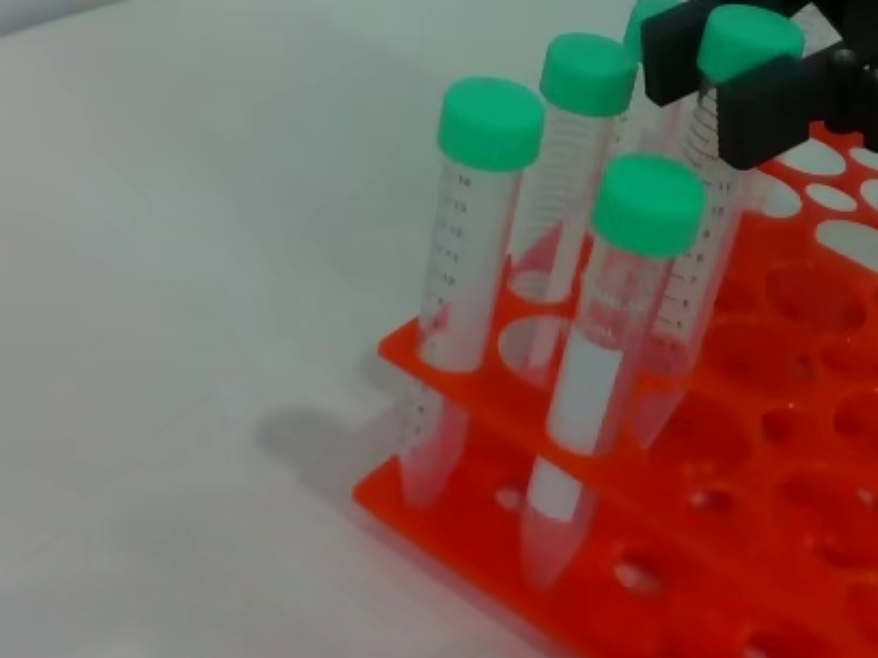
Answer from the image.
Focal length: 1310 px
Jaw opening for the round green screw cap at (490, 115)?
20 millimeters
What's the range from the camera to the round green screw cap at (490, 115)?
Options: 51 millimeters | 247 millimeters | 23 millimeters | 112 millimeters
247 millimeters
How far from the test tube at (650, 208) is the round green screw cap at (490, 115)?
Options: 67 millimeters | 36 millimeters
36 millimeters
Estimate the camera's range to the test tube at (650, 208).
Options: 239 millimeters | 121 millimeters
239 millimeters
